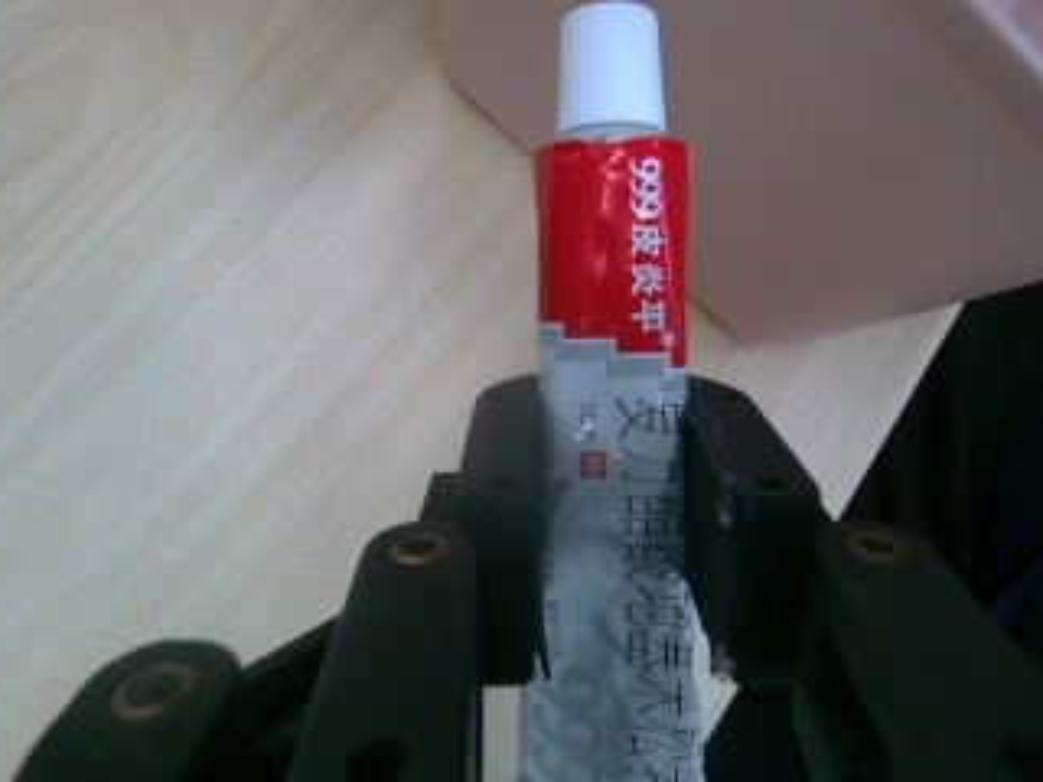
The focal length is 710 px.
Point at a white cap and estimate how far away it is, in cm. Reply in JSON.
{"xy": [607, 63], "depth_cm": 9.5}
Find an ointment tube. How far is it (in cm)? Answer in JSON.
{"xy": [611, 307], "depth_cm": 9.4}
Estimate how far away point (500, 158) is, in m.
0.211
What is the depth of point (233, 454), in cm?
18.3
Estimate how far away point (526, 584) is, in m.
0.077
